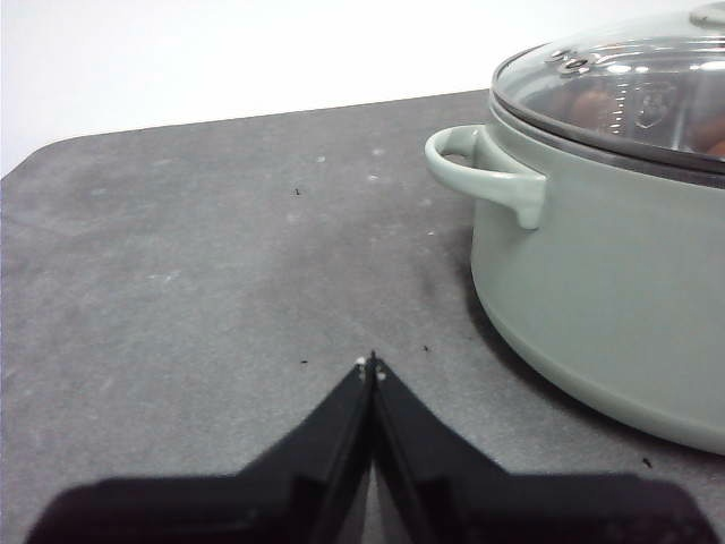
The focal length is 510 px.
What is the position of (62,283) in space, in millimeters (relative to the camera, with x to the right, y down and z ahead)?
(-237, 9, 398)

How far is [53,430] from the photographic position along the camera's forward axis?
27.7 centimetres

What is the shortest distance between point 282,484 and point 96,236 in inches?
18.58

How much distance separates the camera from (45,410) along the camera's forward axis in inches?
11.35

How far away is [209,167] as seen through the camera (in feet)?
1.91

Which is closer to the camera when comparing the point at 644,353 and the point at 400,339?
the point at 644,353

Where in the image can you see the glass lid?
[619,98]

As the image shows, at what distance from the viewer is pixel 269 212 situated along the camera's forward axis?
474mm

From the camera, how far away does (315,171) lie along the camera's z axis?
547 mm

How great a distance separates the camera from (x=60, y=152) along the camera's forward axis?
26.36 inches

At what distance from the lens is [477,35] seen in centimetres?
72.4

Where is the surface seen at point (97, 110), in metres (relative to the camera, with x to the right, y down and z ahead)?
(-0.375, -0.223, 0.712)

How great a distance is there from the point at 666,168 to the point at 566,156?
0.04m

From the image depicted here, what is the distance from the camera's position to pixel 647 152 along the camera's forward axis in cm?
17.1

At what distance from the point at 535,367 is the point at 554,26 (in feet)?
2.09

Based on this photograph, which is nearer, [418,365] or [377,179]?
[418,365]

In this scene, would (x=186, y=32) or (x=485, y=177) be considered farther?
(x=186, y=32)

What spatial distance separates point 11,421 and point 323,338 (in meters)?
0.18
